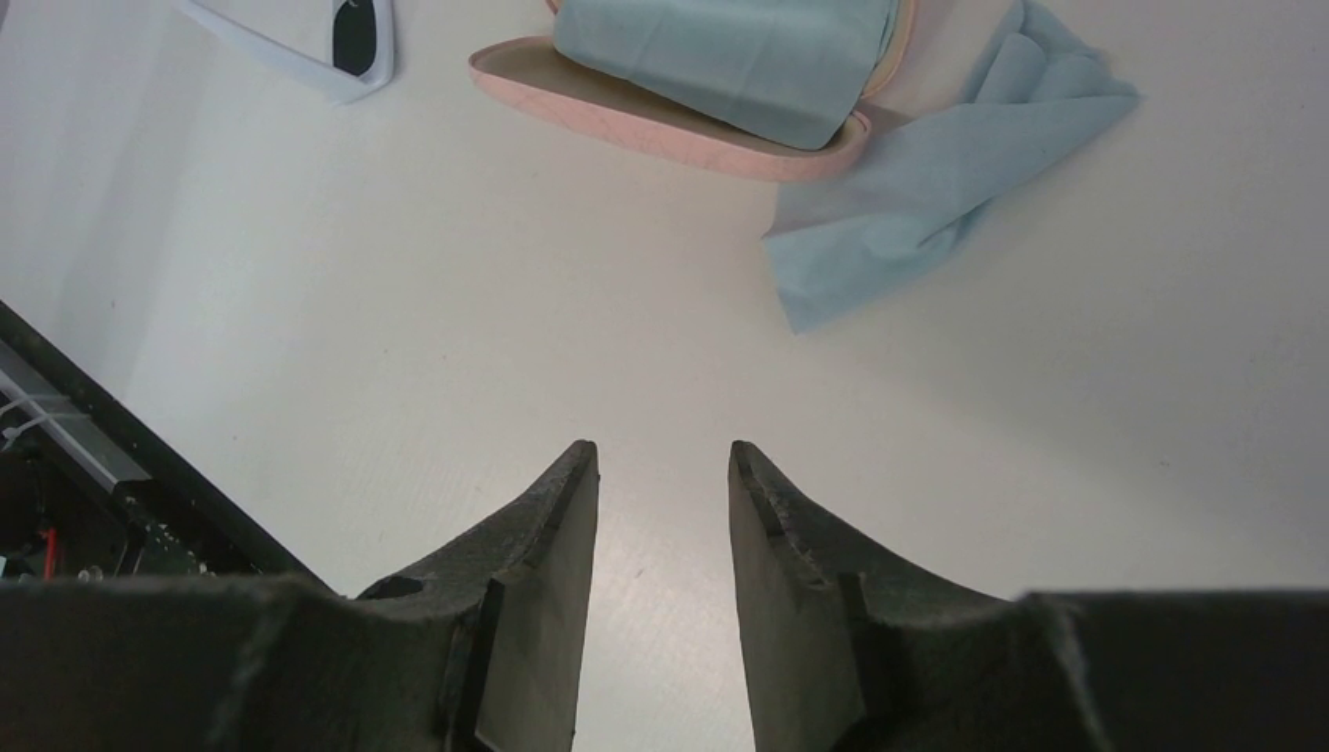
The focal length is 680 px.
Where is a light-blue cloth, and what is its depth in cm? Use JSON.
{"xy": [870, 226], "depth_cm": 22.6}
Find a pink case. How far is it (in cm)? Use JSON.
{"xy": [524, 74], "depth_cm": 25.9}
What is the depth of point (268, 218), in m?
0.370
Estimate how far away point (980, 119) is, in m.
0.219
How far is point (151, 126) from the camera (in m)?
0.416
